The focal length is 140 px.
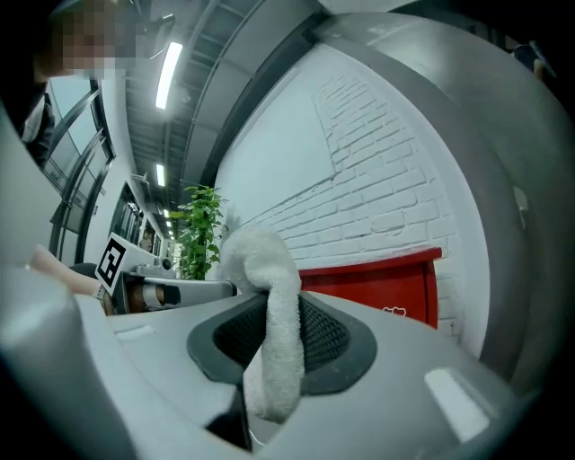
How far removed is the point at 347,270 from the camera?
0.898 ft

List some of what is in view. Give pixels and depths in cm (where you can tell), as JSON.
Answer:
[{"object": "cloth", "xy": [273, 349]}, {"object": "box", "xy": [376, 284], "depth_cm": 23.2}]

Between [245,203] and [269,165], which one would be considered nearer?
[269,165]

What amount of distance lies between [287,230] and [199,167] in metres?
3.37

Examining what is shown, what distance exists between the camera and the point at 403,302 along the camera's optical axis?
18.5 centimetres

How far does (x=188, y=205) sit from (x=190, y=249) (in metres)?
0.45

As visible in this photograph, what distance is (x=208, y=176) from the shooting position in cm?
338.4

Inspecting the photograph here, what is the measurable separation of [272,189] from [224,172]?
79.37 inches

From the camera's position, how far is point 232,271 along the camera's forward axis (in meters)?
0.10

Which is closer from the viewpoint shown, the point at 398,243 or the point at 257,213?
the point at 398,243

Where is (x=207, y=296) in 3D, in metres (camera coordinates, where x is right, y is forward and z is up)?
(-0.083, 0.121, -0.075)

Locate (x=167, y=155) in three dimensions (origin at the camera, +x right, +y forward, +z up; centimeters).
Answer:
(-304.5, 257.6, 176.5)

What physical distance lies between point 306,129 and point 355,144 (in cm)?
43.0

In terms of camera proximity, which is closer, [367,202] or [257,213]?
[367,202]

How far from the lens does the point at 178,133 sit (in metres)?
2.16

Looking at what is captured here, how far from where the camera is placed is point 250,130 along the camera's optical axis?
1.80 metres

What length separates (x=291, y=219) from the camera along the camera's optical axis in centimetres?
80.4

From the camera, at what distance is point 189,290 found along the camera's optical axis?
11.3 centimetres
